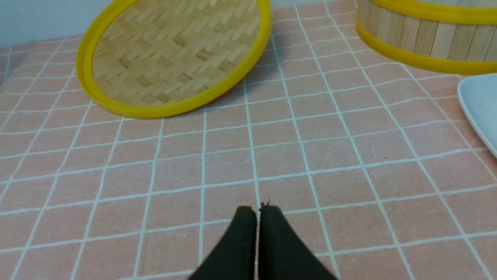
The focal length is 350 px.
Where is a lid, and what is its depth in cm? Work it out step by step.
Pixel: (170, 58)
Edge pixels: (76, 59), (258, 59)
Span in the image = 258 - 76 = 182 px
Actual span ~ 22.6 cm
Depth = focal length * actual span / span in the image = 350 * 22.6 / 182 = 43.5 cm
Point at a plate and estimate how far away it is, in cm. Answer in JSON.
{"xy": [479, 104], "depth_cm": 32.3}
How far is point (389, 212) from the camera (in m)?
0.262
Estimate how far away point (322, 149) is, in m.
0.316
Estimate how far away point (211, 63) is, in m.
0.403
